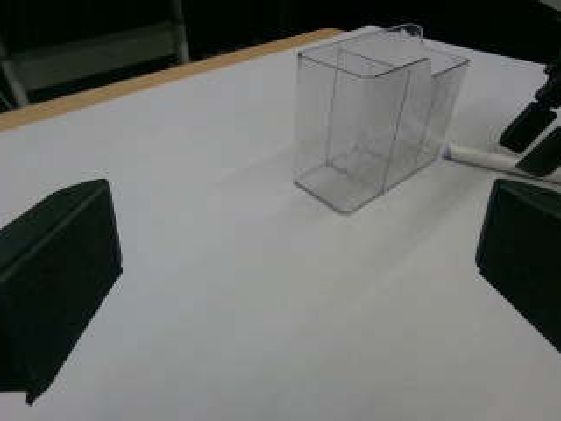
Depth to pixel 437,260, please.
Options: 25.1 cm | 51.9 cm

25.1 cm

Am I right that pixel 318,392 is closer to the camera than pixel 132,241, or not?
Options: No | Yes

Yes

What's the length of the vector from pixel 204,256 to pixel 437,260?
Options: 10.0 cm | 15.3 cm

15.3 cm

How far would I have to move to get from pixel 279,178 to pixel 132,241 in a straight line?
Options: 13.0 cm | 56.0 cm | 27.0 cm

13.0 cm

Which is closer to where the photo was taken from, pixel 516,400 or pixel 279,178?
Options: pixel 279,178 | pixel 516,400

pixel 516,400

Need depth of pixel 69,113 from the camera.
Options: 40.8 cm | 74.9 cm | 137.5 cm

40.8 cm

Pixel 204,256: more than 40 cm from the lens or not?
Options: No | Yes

No

